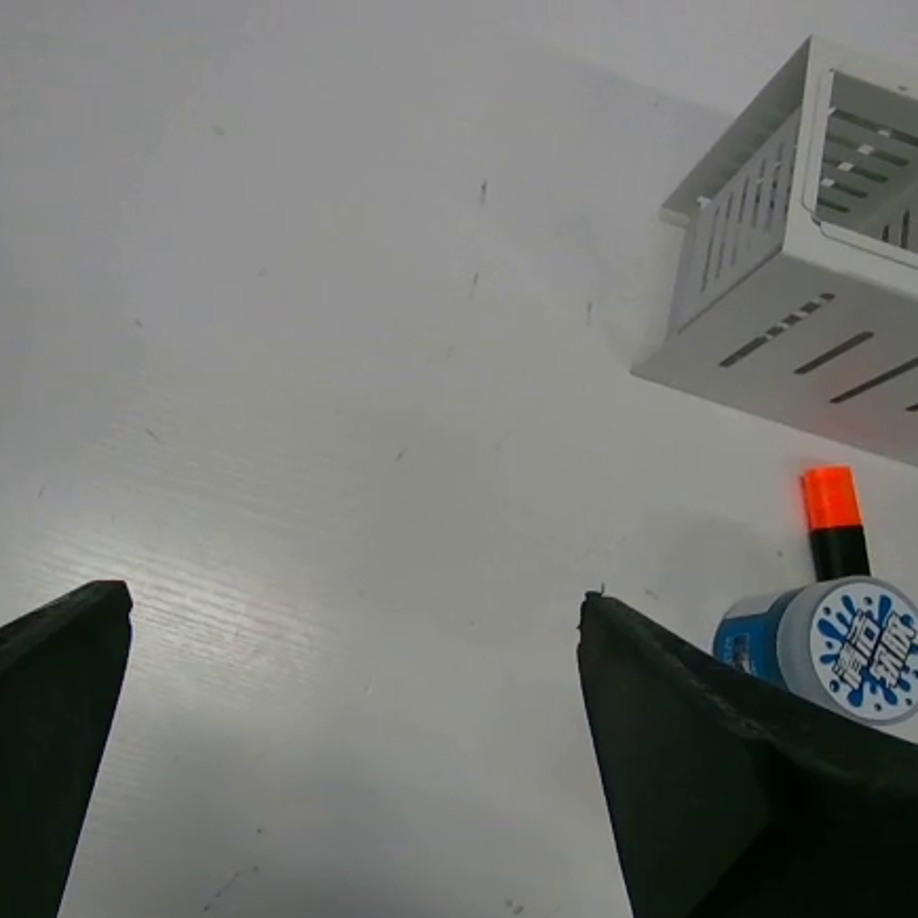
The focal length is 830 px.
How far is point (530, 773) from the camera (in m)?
0.381
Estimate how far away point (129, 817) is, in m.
0.347
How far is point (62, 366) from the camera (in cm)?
38.5
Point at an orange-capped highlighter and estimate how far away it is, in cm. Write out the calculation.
Position in the image: (830, 486)
Edge pixels: (809, 527), (859, 518)
Span in the image = sqrt((859 - 809)^2 + (527 - 518)^2) = 51 px
Real span: about 2.5 cm
Depth = focal length * real span / span in the image = 830 * 2.5 / 51 = 40.7 cm
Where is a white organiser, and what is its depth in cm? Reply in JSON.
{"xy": [862, 300], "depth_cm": 33.1}
